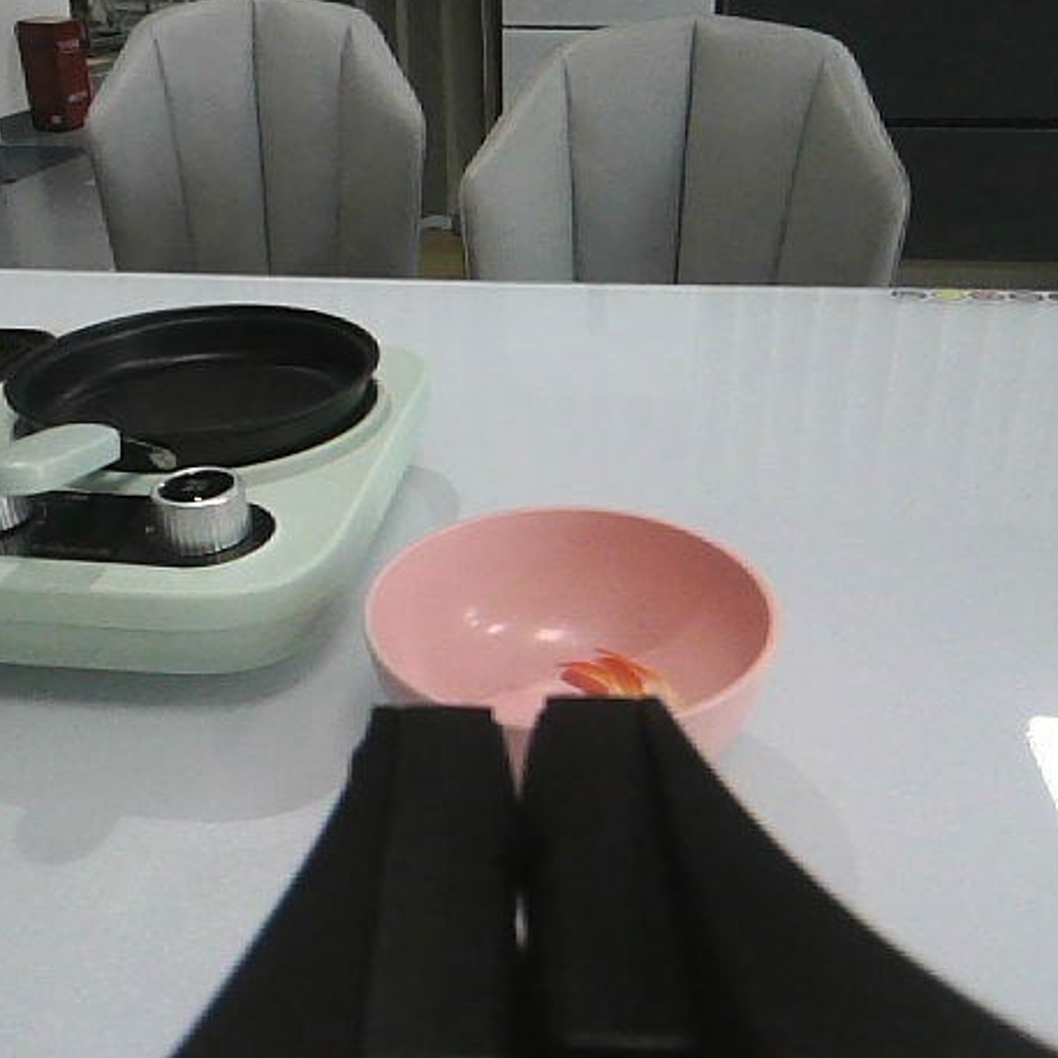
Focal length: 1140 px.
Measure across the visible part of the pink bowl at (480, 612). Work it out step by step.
Physical size ≈ 12.7 cm
Edges: (369, 644), (771, 625)
Size in pixels = sqrt((771 - 369)^2 + (644 - 625)^2) = 402 px
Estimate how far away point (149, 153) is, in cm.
166.7
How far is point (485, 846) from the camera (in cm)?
9.0
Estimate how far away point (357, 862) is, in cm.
8.7
